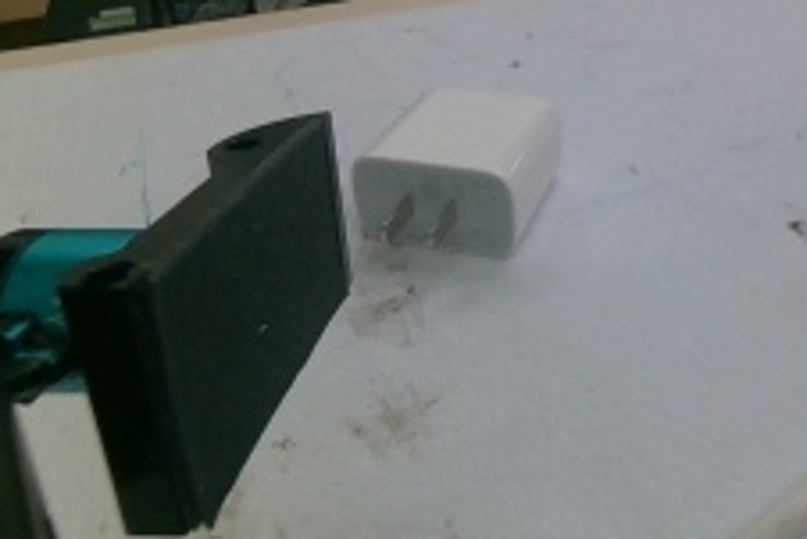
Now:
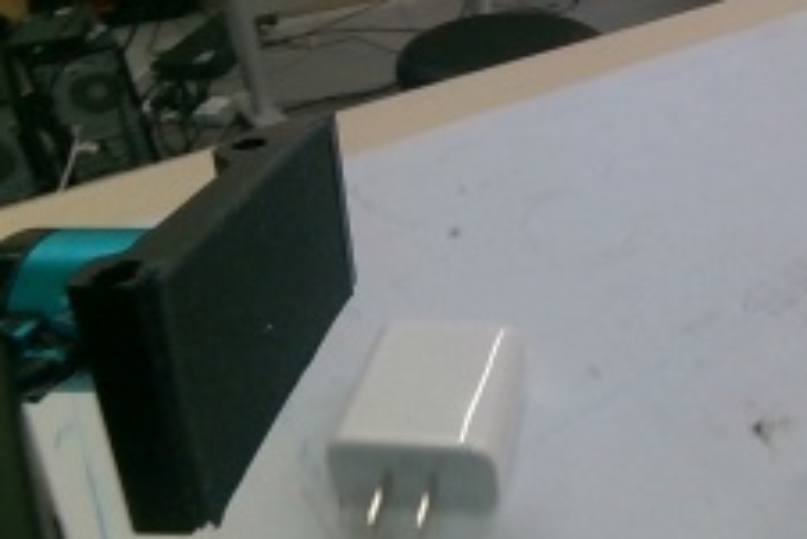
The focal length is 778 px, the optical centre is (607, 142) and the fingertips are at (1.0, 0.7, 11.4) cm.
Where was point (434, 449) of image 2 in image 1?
[456, 170]
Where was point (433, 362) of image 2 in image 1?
[469, 117]
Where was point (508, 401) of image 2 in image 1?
[539, 155]
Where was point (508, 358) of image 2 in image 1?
[543, 123]
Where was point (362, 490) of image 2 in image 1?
[383, 217]
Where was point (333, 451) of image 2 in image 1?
[360, 166]
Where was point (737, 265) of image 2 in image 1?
[797, 107]
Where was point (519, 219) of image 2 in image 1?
[581, 59]
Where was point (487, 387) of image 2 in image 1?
[519, 136]
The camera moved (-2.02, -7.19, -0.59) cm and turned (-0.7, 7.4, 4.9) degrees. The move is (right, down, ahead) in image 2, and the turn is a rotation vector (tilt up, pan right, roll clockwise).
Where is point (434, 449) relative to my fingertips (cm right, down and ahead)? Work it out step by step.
Match in image 1: (456, 170)
Lens distortion: small
Without the rotation = (456, 170) rotated by (0.7, -7.4, -4.9) degrees = (351, 179)
Parallax in y = 179 - 449 = -270 px
Pixels from centre = 179 - 142 = 37 px
Depth = (focal length × move down - pixels from centre × move ahead) / parallax = (778 × (-7.19) - 37 × (-0.59)) / (-270) = (-5593.82 - (-21.83)) / (-270) = -5571.99 / (-270) = 20.6 cm
Right of the camera = (x - centre x) × depth / focal length = (434 - 607) × 20.6 / 778 = -4.6 cm
Down from the camera = (y - centre y) × depth / focal length = (449 - 142) × 20.6 / 778 = 8.1 cm
From the fingertips = (right, down, depth) - fingertips = (-4.6, 8.1, 20.6) - (1.0, 0.7, 11.4) = (-5.6, 7.4, 9.2) cm
Between the fingers? no
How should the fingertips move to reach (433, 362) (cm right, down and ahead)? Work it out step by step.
Match in image 1: (469, 117)
Lens distortion: small
Without the rotation = (469, 117) rotated by (0.7, -7.4, -4.9) degrees = (360, 123)
Parallax in y = 123 - 362 = -239 px
Pixels from centre = 123 - 142 = -19 px
Depth = (focal length × move down - pixels from centre × move ahead) / parallax = (778 × (-7.19) - (-19) × (-0.59)) / (-239) = (-5593.82 - 11.21) / (-239) = -5605.03 / (-239) = 23.5 cm
Right of the camera = (x - centre x) × depth / focal length = (433 - 607) × 23.5 / 778 = -5.3 cm
Down from the camera = (y - centre y) × depth / focal length = (362 - 142) × 23.5 / 778 = 6.6 cm
From the fingertips = (right, down, depth) - fingertips = (-5.3, 6.6, 23.5) - (1.0, 0.7, 11.4) = (-6.3, 5.9, 12.1) cm
Between the fingers? no
